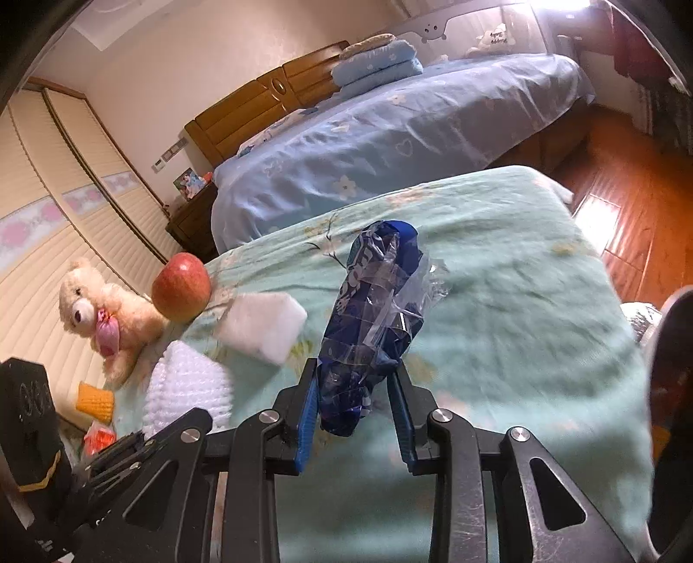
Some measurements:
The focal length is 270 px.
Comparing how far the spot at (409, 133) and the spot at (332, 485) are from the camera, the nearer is the spot at (332, 485).
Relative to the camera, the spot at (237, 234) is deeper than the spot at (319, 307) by 9 inches.
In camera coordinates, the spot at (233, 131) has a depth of 69 inches.
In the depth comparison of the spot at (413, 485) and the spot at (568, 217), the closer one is the spot at (413, 485).
